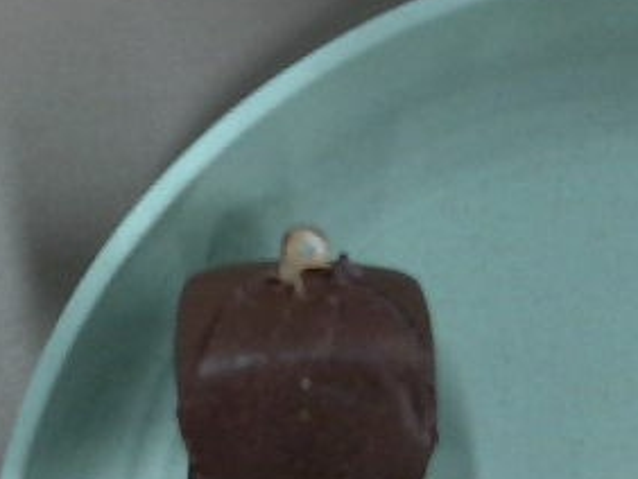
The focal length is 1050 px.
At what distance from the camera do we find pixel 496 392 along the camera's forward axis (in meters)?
0.173

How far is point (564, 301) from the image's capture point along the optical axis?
0.171 meters

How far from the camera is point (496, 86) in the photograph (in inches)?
6.14

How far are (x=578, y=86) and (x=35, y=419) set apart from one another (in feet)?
0.303

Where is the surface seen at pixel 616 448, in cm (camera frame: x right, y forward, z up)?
(4.7, 17.6, -3.3)

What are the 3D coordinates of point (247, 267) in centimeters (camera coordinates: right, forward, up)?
(-0.9, 13.9, -0.4)

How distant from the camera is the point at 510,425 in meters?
0.175

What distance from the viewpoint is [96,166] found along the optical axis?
0.167m

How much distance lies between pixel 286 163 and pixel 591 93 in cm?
4.7

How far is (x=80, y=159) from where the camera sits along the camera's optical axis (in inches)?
6.57

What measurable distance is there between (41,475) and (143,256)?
3.6cm

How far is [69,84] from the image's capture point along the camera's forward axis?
0.539 feet

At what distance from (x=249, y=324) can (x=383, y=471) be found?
0.023 meters

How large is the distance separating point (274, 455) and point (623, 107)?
0.078 meters

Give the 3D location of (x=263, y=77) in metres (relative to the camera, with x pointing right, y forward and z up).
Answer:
(-0.009, 0.166, 0.026)

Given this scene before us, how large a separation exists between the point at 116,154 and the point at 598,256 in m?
0.078

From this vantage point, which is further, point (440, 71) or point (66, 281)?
point (66, 281)

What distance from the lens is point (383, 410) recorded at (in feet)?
0.409

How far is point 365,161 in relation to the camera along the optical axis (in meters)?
0.158
